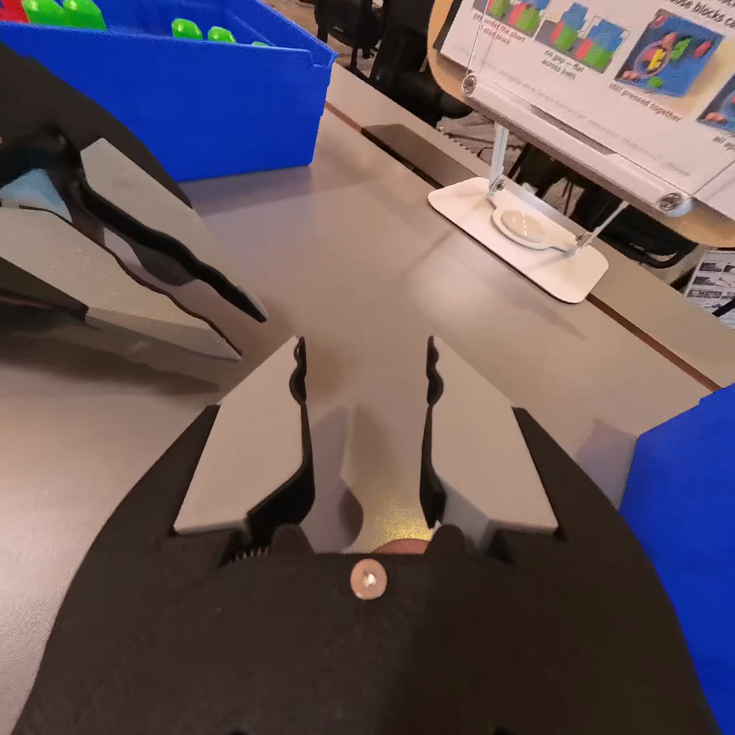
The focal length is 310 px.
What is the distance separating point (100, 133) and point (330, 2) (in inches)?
127.13

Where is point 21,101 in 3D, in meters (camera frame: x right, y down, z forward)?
(-0.131, -0.101, 0.117)

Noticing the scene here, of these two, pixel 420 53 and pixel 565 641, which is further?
pixel 420 53

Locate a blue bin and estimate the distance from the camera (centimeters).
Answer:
(190, 99), 24.4 centimeters

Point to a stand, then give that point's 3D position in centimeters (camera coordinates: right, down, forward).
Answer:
[596, 59], at (17.2, -23.0, 23.1)

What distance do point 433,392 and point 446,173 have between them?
46.4 cm

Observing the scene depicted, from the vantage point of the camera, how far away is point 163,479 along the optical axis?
0.069m

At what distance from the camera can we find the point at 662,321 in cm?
37.2

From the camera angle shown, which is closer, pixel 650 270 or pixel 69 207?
pixel 69 207

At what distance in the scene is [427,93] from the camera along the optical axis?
1605mm

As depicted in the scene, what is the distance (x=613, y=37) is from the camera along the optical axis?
222mm

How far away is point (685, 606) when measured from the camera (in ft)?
0.423

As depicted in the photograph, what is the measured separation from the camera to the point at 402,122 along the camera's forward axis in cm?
53.0

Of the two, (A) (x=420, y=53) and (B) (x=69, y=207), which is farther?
(A) (x=420, y=53)

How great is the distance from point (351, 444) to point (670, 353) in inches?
14.86

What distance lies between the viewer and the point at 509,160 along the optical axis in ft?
8.242

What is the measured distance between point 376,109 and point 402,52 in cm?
159.5

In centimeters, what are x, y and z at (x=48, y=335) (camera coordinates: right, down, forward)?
(-18.9, -1.9, 18.3)

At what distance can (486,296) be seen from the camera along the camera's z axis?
0.313 meters
